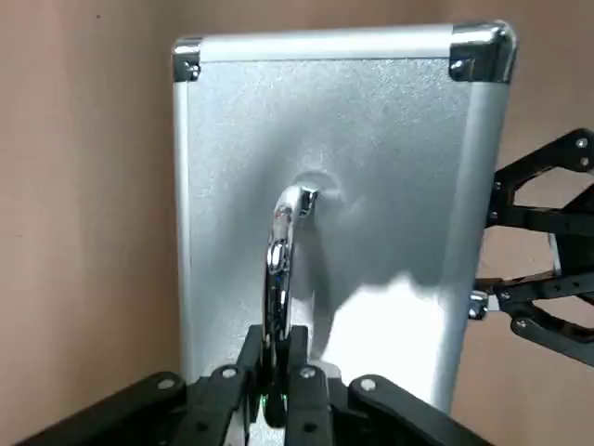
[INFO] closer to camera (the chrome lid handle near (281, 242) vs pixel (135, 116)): chrome lid handle near (281, 242)
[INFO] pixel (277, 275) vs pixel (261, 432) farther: pixel (261, 432)
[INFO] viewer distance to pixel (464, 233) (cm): 14.2
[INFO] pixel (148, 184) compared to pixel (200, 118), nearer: pixel (200, 118)
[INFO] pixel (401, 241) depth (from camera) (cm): 15.0
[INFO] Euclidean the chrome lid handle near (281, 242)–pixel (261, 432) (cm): 10.6
